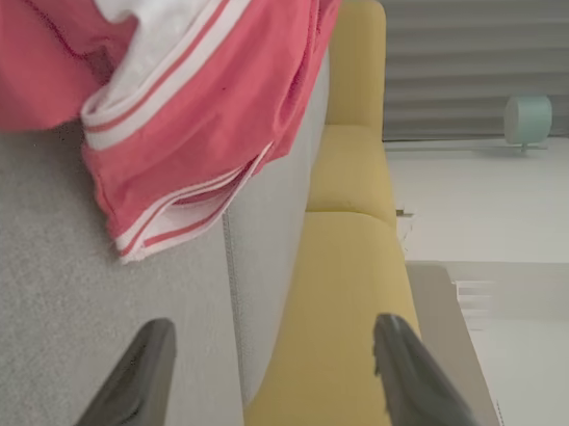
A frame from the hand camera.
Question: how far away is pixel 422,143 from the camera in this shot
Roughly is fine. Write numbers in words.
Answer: three hundred seventy-four centimetres

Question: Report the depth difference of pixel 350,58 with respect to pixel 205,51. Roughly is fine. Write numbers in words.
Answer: two hundred sixty-eight centimetres

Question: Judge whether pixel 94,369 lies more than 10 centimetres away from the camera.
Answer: yes

